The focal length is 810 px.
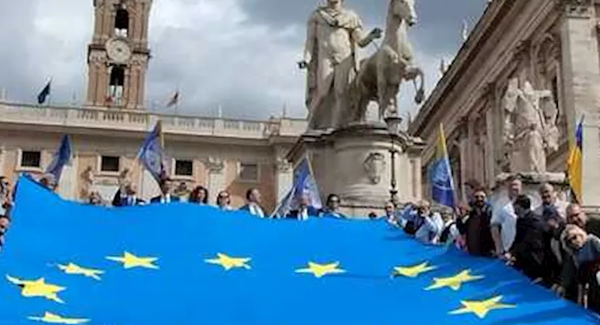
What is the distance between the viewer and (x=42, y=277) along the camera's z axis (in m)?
8.46

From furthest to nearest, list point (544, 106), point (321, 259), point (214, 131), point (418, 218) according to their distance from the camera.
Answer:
point (214, 131)
point (544, 106)
point (418, 218)
point (321, 259)

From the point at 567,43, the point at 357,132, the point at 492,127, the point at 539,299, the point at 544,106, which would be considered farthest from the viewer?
the point at 492,127

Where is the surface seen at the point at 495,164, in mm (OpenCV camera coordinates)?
(9461, 117, 38892)

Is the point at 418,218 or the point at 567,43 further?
the point at 567,43

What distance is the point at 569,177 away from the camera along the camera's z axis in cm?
1582

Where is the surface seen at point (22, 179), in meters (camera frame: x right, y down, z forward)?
(-4.09, 0.25, 12.08)

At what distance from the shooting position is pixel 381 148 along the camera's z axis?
621 inches

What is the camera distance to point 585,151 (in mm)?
29594

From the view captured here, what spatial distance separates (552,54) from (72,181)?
3144 centimetres

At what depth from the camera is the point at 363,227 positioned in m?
12.3

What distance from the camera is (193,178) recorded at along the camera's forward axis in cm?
5275

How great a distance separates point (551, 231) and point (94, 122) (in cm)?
4559

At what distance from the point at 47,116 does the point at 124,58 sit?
21452 mm

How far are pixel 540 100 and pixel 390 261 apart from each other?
1429 centimetres

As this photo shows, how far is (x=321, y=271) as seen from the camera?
9.62m

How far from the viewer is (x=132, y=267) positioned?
9.30 metres

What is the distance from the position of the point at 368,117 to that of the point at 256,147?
37.5 meters

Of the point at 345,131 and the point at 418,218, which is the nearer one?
the point at 418,218

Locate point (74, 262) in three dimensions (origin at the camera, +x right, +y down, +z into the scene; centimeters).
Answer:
(-254, 112, 925)

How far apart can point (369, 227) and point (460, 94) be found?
117 feet

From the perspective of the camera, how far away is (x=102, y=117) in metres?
52.8

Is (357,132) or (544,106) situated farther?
(544,106)
